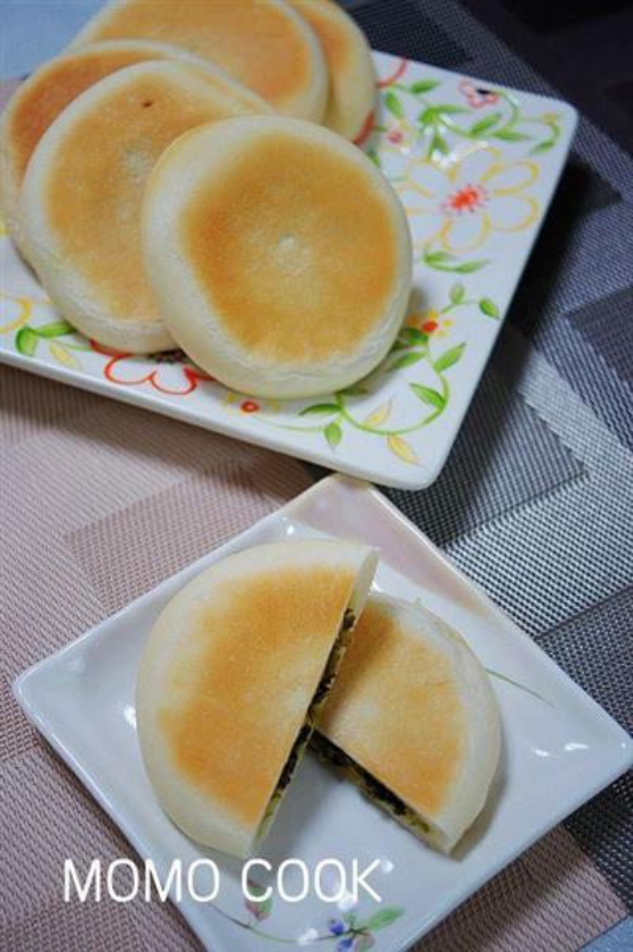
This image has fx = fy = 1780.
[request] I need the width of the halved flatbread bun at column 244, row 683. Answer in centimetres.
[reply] 5.2
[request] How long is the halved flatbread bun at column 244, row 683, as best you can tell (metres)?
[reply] 0.088
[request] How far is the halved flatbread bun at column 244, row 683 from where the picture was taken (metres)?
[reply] 0.500
